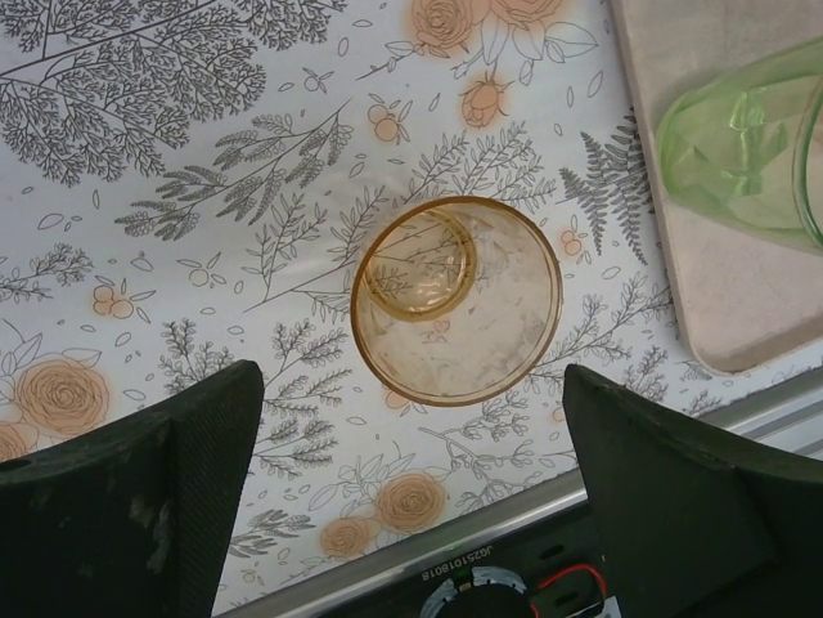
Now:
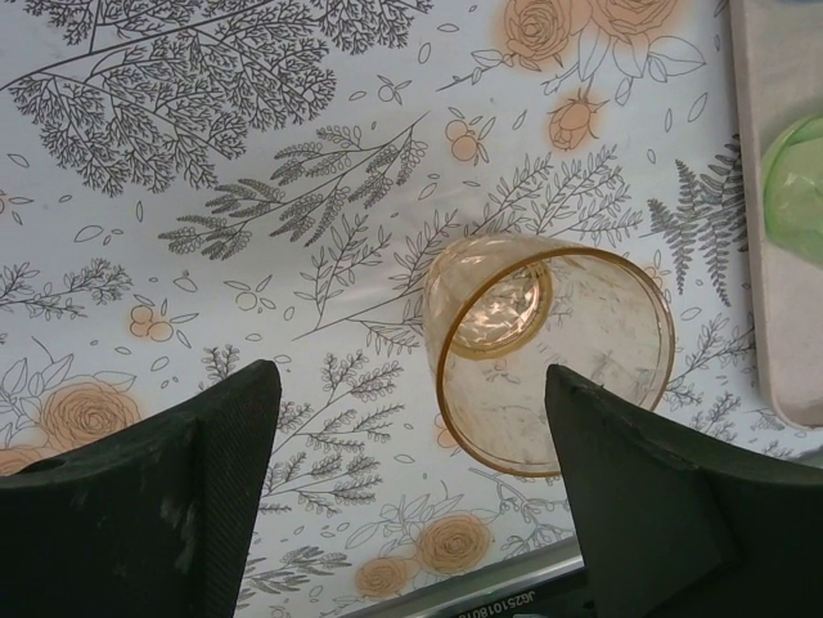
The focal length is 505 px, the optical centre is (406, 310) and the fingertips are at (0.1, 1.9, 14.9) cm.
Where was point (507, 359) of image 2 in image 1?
[441, 321]
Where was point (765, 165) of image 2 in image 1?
[660, 131]
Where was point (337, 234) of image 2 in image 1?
[277, 213]
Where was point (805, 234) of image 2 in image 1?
[701, 193]
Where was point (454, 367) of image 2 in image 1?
[394, 331]
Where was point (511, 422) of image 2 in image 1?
[452, 381]
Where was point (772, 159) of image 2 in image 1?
[665, 125]
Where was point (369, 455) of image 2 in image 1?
[323, 418]
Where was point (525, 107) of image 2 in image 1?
[438, 90]
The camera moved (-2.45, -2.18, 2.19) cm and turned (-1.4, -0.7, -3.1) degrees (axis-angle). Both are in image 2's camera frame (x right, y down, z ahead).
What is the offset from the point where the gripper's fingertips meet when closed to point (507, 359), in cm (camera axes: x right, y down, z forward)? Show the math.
In image 1: (441, 321)
Lens distortion: small
Corrected for the turn = (441, 321) rotated by (1.4, 0.7, 3.1) degrees = (447, 311)
Parallax in x = 447 - 507 = -60 px
Pixels from centre = 447 - 406 = 41 px
Depth = (focal length * move right - pixels from centre * move ahead) / parallax = (505 * (-2.45) - 41 * 2.19) / (-60) = (-1237.25 - 89.79) / (-60) = -1327.04 / (-60) = 22.1 cm
Right of the camera = (x - centre x) * depth / focal length = (507 - 406) * 22.1 / 505 = 4.4 cm
Down from the camera = (y - centre y) * depth / focal length = (359 - 310) * 22.1 / 505 = 2.1 cm
From the fingertips = (right, down, depth) - fingertips = (4.4, 2.1, 22.1) - (0.1, 1.9, 14.9) = (4.3, 0.2, 7.2) cm
Between the fingers? no
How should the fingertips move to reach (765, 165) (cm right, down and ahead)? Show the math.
In image 1: (660, 131)
Lens distortion: small
Corrected for the turn = (660, 131) rotated by (1.4, 0.7, 3.1) degrees = (680, 130)
Parallax in x = 680 - 765 = -85 px
Pixels from centre = 680 - 406 = 274 px
Depth = (focal length * move right - pixels from centre * move ahead) / parallax = (505 * (-2.45) - 274 * 2.19) / (-85) = (-1237.25 - 600.06) / (-85) = -1837.31 / (-85) = 21.6 cm
Right of the camera ≈ 15.6 cm
Down from the camera ≈ -6.3 cm
From the fingertips = (right, down, depth) - fingertips = (15.6, -6.3, 21.6) - (0.1, 1.9, 14.9) = (15.5, -8.2, 6.7) cm
Between the fingers? no
